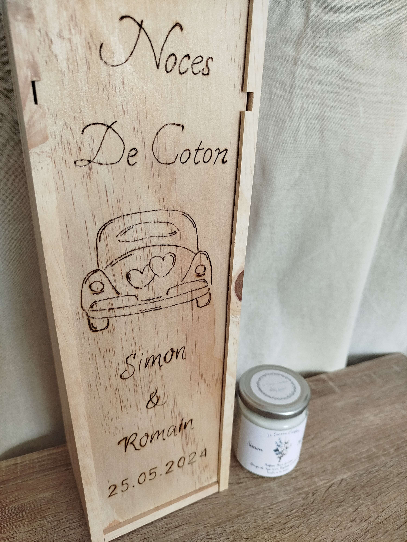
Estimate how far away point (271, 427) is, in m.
0.296
